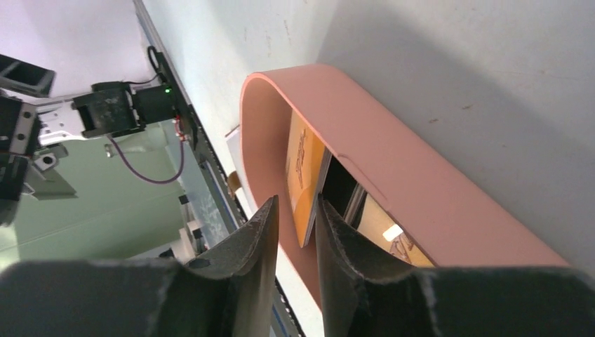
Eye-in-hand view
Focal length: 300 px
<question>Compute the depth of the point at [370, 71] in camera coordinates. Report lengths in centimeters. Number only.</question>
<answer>13.9</answer>
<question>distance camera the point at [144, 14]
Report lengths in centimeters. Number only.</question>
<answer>60.6</answer>
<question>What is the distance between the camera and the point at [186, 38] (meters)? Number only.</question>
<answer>0.400</answer>
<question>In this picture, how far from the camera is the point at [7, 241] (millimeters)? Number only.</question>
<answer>1436</answer>
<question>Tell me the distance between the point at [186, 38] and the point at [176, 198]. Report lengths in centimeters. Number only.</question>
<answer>157.9</answer>
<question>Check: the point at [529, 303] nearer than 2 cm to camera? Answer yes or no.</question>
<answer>No.</answer>
